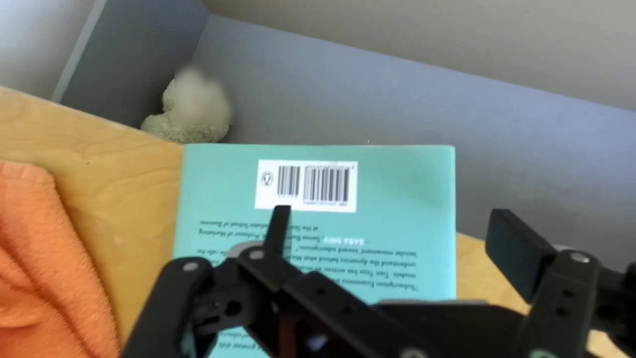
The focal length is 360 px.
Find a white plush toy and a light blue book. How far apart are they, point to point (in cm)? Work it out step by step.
White plush toy: pixel (195, 120), depth ≈ 43.5 cm
Light blue book: pixel (369, 194), depth ≈ 19.5 cm
Difference in the image plane ≈ 19.3 cm
Depth difference = 43.5 − 19.5 = 24.0 cm
Distance = √(difference in the image plane² + depth difference²) = √(19.3² + 24.0²) = 30.8 cm
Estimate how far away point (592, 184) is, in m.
0.408
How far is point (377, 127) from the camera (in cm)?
46.7
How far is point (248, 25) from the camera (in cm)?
52.6
